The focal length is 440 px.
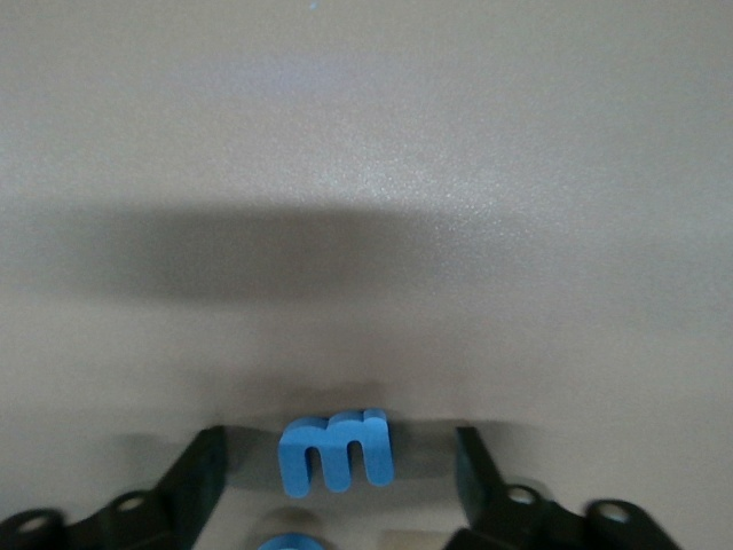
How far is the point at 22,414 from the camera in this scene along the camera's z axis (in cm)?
14.4

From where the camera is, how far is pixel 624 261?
146 millimetres

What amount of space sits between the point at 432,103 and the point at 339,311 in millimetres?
72

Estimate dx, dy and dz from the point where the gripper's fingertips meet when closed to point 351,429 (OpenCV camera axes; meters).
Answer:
(0.005, -0.011, -0.022)

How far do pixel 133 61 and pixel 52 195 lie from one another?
0.159 feet

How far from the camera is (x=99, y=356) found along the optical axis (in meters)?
0.142

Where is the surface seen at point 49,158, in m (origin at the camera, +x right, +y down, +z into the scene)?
(-0.098, -0.036, 0.135)

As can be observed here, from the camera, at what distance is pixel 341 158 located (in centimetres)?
13.8

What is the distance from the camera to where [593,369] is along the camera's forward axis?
0.150m

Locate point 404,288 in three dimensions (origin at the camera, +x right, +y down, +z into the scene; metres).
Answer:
(0.012, 0.004, 0.144)

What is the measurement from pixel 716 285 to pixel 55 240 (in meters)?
0.216

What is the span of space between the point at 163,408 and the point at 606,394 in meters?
0.149

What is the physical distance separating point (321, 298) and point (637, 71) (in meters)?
0.123

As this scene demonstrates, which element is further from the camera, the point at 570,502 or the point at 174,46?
the point at 570,502

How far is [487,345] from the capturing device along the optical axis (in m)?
0.147

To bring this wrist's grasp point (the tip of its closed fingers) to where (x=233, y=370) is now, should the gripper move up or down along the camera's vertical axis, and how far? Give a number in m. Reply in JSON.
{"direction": "up", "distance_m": 0.029}

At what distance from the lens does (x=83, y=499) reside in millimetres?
147

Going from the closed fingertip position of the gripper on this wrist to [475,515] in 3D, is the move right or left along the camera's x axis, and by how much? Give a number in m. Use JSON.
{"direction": "right", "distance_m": 0.040}

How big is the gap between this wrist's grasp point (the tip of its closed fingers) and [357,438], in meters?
0.024

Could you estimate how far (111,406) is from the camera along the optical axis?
144mm

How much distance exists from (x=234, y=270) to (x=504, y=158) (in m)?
0.093

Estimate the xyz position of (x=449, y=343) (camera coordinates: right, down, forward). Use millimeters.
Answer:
(27, 22, 147)

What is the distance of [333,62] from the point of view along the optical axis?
13.5 centimetres
